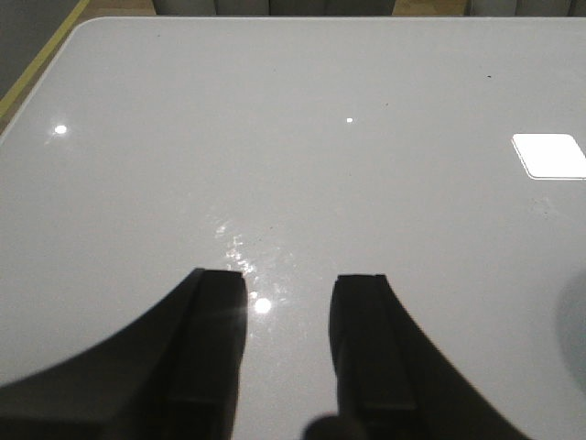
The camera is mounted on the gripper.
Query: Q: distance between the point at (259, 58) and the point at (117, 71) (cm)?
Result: 20.7cm
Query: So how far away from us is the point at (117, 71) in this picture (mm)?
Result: 656mm
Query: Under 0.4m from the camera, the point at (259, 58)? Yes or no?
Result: no
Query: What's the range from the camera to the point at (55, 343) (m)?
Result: 0.368m
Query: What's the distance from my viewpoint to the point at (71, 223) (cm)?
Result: 45.6cm
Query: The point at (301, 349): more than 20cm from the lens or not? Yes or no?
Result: yes
